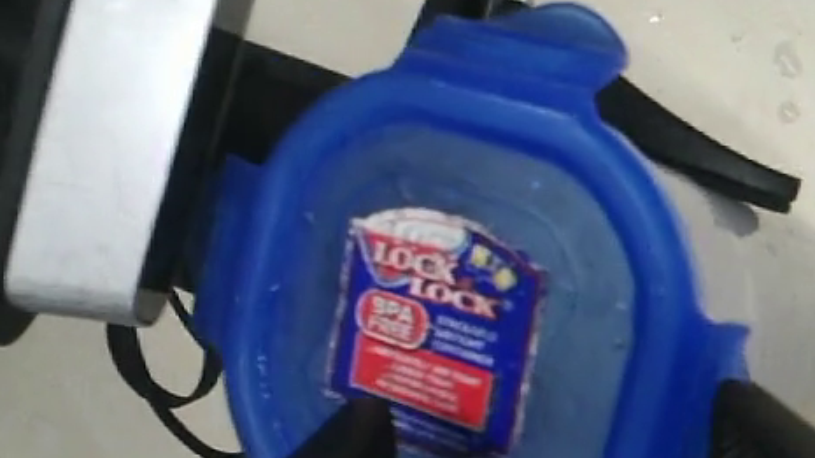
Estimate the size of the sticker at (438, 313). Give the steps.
True size ≈ 3.6 cm
Endpoints: (419, 447), (452, 216)
Size in pixels = √((452 − 419)² + (447 − 216)²) = 233 px
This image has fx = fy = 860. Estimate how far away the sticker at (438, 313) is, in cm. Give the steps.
Depth = focal length × true size ÷ size in pixels = 860 × 3.6 ÷ 233 = 13.3 cm
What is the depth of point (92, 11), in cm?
14.2
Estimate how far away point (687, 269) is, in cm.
11.9
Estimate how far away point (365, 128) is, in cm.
14.1
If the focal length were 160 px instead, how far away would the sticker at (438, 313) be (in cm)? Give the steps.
Depth = focal length × true size ÷ size in pixels = 160 × 3.6 ÷ 233 = 2.5 cm
